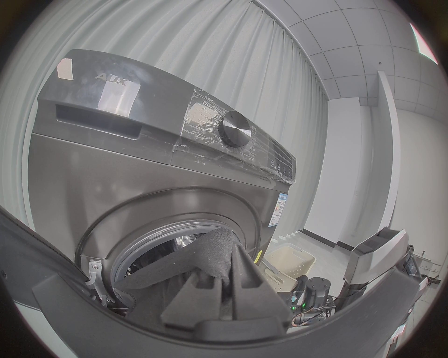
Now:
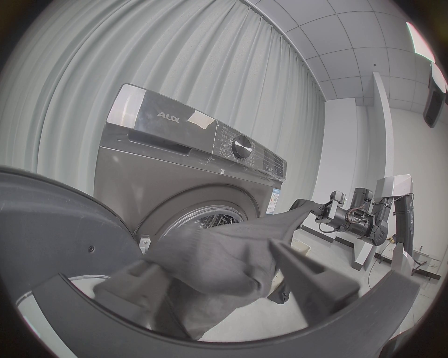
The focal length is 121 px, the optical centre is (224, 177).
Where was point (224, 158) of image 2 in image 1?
[205, 144]
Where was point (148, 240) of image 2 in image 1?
[98, 264]
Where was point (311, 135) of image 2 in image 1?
[314, 134]
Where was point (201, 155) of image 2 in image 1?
[160, 137]
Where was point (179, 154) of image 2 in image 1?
[122, 136]
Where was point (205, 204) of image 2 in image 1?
[176, 219]
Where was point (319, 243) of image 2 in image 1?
[322, 249]
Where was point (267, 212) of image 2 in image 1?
[270, 224]
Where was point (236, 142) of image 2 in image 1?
[225, 122]
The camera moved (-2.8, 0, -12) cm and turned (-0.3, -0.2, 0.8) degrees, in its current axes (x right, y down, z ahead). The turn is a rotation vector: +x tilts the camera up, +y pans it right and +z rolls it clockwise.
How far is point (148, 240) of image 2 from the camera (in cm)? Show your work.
Match in image 1: (98, 264)
Lens distortion: too large to triangulate
Depth ~ 22.9 cm
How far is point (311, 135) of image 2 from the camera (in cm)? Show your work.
Match in image 1: (314, 134)
Lens distortion: too large to triangulate
Depth ~ 165.2 cm
